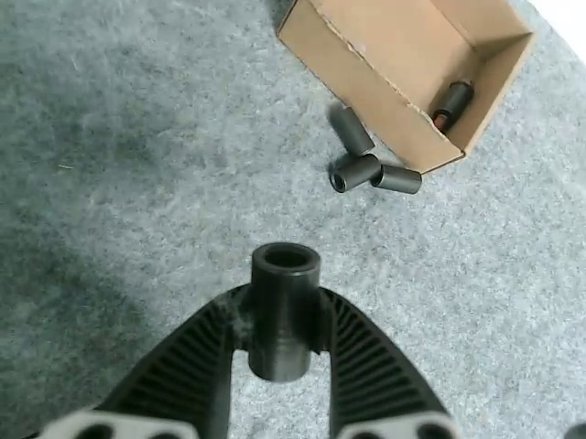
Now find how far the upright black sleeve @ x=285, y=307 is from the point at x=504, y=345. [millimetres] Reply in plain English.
The distance is about 284 mm.
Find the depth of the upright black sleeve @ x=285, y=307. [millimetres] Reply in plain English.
106 mm or so.
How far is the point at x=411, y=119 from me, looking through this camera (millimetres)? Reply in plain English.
I'd estimate 282 mm.
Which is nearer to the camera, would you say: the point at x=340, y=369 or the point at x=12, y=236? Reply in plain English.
Looks like the point at x=340, y=369.
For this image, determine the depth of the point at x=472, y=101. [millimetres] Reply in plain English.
340 mm from the camera.
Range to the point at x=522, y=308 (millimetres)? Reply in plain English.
Depth: 341 mm.
